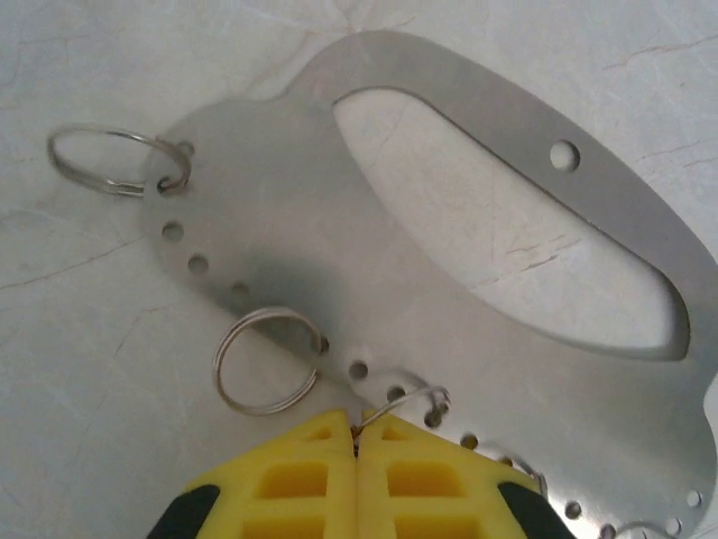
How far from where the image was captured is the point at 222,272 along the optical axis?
9.3 cm

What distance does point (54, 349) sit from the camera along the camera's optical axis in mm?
87

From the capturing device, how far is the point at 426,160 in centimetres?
10.3

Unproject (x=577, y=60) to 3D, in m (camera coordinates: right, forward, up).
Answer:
(0.057, 0.111, 0.054)

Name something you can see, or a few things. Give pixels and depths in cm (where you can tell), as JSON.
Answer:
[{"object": "desk", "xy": [90, 371], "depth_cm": 8.8}, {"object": "small ring", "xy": [406, 395]}]

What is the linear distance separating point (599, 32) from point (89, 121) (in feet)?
0.407

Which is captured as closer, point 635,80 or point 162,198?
point 162,198

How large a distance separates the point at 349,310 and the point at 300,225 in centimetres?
2.2

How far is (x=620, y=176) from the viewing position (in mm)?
111

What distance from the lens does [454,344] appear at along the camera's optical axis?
0.100m

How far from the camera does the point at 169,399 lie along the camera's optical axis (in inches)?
3.56

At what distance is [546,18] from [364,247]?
0.075 metres

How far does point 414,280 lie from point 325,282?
0.066 ft

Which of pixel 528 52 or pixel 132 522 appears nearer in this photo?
pixel 132 522

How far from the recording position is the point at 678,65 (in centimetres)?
11.6

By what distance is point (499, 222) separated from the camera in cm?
10.5

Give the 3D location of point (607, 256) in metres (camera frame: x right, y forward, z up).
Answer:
(0.064, 0.110, 0.004)
